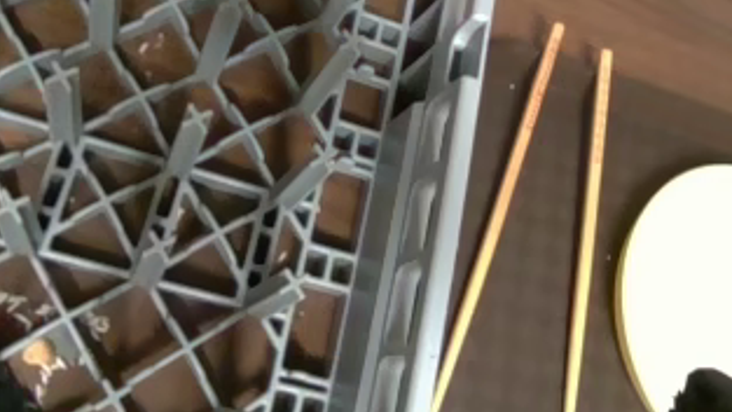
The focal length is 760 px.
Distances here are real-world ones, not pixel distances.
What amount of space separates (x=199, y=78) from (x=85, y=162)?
0.068m

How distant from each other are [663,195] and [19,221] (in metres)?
0.344

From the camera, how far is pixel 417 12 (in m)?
0.426

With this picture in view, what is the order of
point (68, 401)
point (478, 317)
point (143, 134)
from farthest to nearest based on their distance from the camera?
point (478, 317), point (143, 134), point (68, 401)

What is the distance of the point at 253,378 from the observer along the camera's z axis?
36.0cm

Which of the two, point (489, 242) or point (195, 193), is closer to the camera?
point (195, 193)

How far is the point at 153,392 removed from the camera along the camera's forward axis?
0.345 meters

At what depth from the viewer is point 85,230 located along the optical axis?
34.5 cm

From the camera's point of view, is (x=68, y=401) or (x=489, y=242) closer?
(x=68, y=401)

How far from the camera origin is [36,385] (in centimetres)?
33.0

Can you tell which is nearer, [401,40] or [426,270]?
[426,270]

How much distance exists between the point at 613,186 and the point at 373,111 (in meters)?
0.156

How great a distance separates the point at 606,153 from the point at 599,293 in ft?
0.279

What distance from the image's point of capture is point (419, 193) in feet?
1.105

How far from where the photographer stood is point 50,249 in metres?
0.338

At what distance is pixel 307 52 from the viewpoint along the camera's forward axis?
40.0cm

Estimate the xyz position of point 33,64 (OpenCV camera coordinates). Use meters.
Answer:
(-0.154, -0.065, 0.342)

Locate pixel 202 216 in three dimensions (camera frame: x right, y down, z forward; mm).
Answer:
(-77, 4, 357)

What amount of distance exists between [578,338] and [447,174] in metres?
0.156

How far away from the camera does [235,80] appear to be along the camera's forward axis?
38.5cm

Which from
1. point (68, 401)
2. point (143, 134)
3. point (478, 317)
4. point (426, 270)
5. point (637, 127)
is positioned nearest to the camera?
point (426, 270)

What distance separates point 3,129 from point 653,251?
357mm

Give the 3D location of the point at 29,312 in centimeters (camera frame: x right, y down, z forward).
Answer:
(-14.8, 4.6, 33.3)
